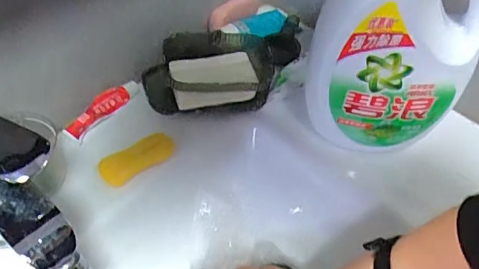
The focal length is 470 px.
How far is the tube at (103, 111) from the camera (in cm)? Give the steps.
Endpoints: (68, 135), (135, 81)
True span ≈ 10.4 cm
Span in pixels = √((135 - 68)² + (135 - 81)²) = 86 px
Distance from the camera = focal length × true span / span in pixels = 470 × 10.4 / 86 = 56.8 cm
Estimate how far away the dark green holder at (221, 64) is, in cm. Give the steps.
Endpoints: (142, 80), (299, 55)
True span ≈ 20.3 cm
Span in pixels = √((299 - 142)² + (80 - 55)²) = 159 px
Distance from the camera = focal length × true span / span in pixels = 470 × 20.3 / 159 = 60.0 cm
